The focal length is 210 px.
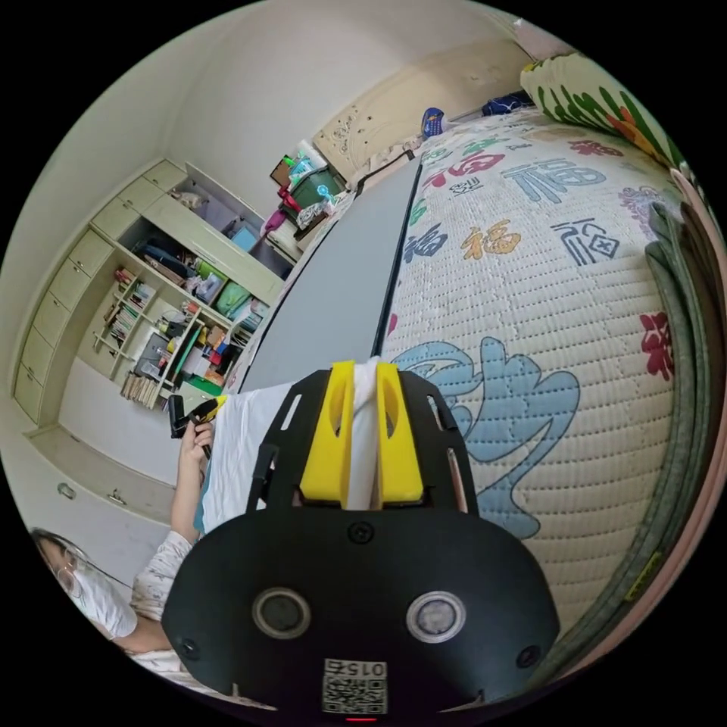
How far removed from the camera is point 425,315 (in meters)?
0.246

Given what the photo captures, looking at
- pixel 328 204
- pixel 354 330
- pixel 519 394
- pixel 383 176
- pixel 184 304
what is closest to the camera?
pixel 519 394

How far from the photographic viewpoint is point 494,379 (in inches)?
6.26

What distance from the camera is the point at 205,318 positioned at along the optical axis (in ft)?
8.139

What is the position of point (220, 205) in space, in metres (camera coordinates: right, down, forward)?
(-2.239, -2.598, 2.363)

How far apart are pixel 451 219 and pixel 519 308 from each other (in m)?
0.241

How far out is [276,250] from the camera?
8.618 ft

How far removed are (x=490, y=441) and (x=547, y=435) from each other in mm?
45

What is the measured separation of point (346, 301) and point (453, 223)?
23.6cm

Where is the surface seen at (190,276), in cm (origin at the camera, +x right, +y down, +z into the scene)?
(-245.1, -132.8, 231.5)

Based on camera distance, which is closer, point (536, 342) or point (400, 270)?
point (536, 342)

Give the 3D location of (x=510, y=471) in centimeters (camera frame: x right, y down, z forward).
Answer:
(10.7, 7.3, 12.0)

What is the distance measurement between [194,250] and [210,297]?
2.473 feet

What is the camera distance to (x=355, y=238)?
22.57 inches

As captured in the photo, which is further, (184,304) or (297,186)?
(184,304)

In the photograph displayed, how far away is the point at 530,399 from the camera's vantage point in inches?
5.14

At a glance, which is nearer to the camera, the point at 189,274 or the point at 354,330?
the point at 354,330

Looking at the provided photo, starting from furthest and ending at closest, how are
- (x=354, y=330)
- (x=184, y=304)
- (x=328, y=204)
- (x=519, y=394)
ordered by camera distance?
(x=184, y=304), (x=328, y=204), (x=354, y=330), (x=519, y=394)

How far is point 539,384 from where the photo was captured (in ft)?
0.425

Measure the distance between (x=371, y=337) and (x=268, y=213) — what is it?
11.369 ft

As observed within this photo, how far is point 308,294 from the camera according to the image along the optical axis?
569 mm

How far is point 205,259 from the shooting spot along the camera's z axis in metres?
2.311

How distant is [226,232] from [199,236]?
0.493m
